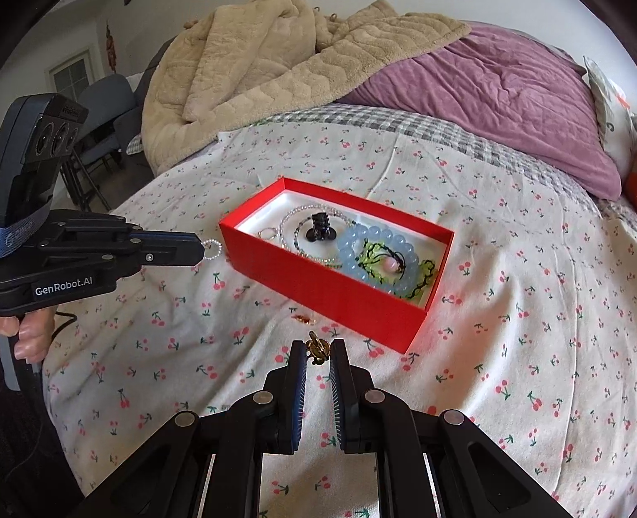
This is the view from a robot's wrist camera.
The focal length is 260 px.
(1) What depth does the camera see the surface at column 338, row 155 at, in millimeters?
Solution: 388
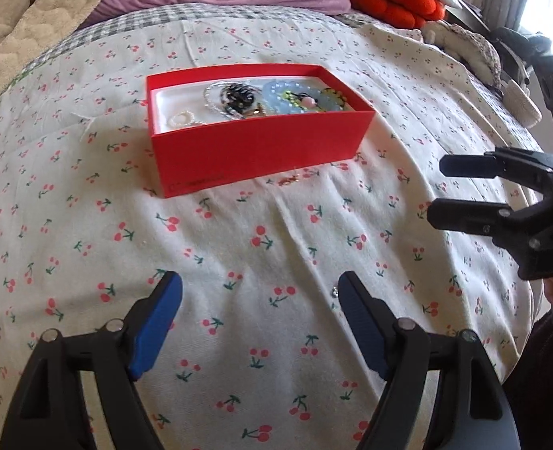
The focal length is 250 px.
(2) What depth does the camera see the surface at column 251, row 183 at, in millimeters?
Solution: 185
